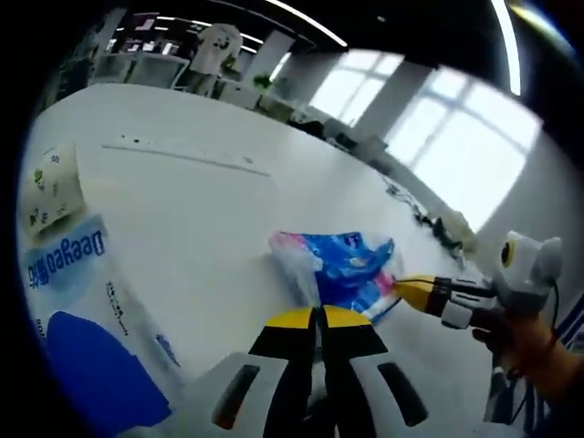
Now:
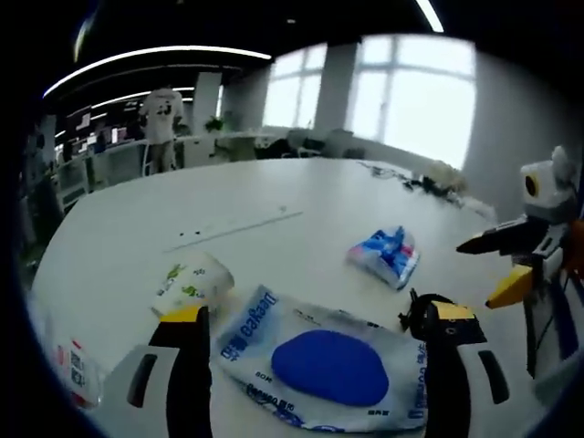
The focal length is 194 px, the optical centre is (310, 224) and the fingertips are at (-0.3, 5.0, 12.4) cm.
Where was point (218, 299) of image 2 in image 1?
[58, 206]
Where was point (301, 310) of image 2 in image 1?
[115, 290]
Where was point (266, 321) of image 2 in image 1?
[78, 271]
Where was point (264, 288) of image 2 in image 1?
[99, 224]
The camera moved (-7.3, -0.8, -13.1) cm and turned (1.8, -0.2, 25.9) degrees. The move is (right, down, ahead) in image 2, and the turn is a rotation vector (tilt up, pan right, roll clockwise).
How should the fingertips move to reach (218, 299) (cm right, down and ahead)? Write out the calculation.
Match in image 1: (58, 206)
Lens distortion: too large to triangulate
Depth by eye ≈ 16.9 cm
Right of the camera ≈ -9.3 cm
Down from the camera ≈ 7.5 cm
From the fingertips = (right, down, depth) - fingertips = (-9.3, 7.5, 16.9) - (-0.3, 5.0, 12.4) = (-9.0, 2.5, 4.5) cm
Between the fingers? no
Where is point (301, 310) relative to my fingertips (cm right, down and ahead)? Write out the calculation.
Match in image 1: (115, 290)
Lens distortion: too large to triangulate
Depth by eye ≈ 19.5 cm
Right of the camera ≈ -1.0 cm
Down from the camera ≈ 9.3 cm
From the fingertips = (right, down, depth) - fingertips = (-1.0, 9.3, 19.5) - (-0.3, 5.0, 12.4) = (-0.7, 4.3, 7.1) cm
Between the fingers? no
